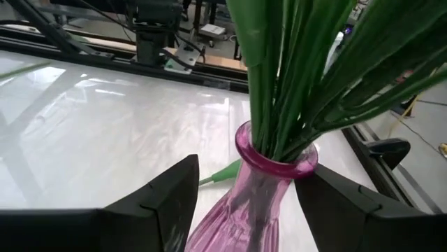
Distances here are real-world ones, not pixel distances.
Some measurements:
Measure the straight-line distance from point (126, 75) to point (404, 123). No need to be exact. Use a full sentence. The vector from point (126, 75) to point (404, 123) has a length of 258 centimeters.
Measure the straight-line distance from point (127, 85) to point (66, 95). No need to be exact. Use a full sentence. Between point (127, 85) and point (66, 95), the distance is 9 centimeters.
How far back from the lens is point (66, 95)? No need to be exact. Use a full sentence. The estimated depth of point (66, 95) from the camera is 33 centimeters.
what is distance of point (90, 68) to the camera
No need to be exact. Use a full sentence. In this image, the depth of point (90, 68) is roughly 41 centimeters.
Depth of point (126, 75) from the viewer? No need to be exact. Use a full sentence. The camera is separated from point (126, 75) by 41 centimeters.
